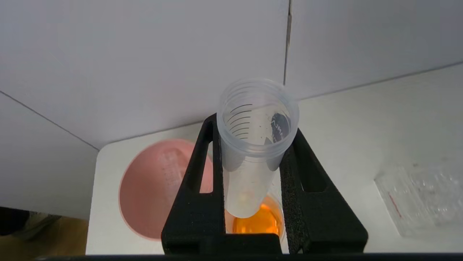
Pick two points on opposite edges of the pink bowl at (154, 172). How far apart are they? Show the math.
Physical size ≈ 14.1 cm
Edge pixels: (132, 230), (166, 140)
Size in pixels = sqrt((166 - 132)^2 + (230 - 140)^2) = 96 px
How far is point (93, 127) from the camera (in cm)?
42.8
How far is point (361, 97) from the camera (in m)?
0.440
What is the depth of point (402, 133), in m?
0.396
